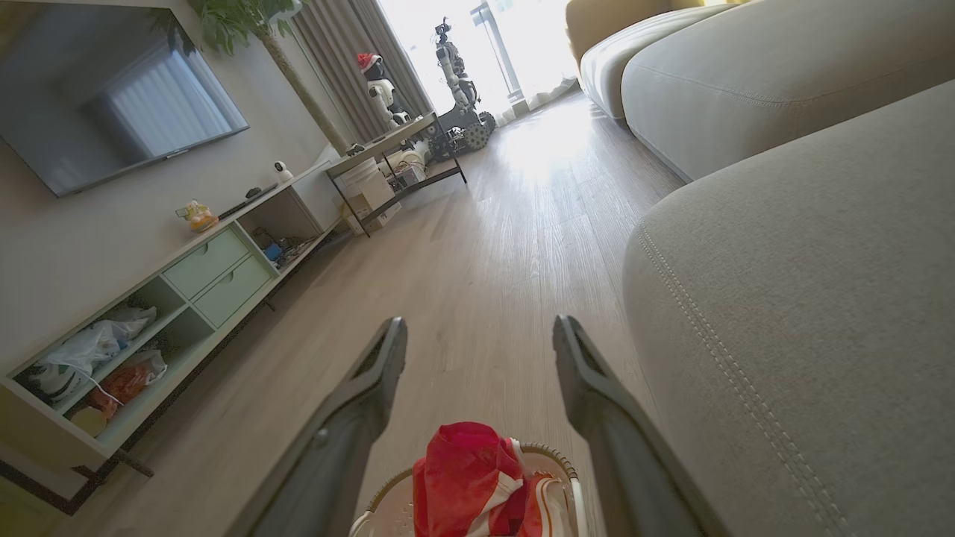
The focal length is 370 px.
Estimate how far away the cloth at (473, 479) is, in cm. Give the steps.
Real size ≈ 19.0 cm
Edges: (412, 479), (556, 479)
Apparent size = 556 − 412 = 144 px
Distance from the camera = focal length × real size ÷ apparent size = 370 × 19.0 ÷ 144 = 48.8 cm
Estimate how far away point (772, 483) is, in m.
0.194
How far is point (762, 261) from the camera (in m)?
0.274
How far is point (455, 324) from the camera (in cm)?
109.2
